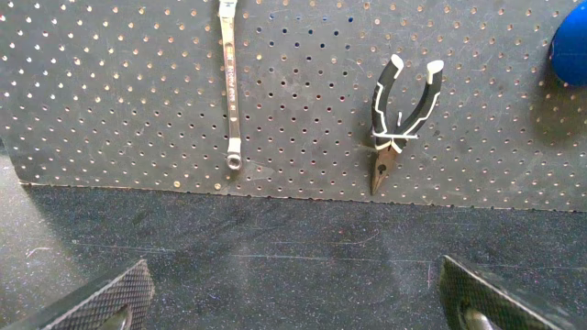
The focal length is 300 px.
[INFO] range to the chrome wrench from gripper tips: 26.0 cm.
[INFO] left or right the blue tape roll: Right.
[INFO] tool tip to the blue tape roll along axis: 25.0 cm.
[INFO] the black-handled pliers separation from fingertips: 24.8 cm.
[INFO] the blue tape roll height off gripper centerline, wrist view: Up by 5.4 cm.
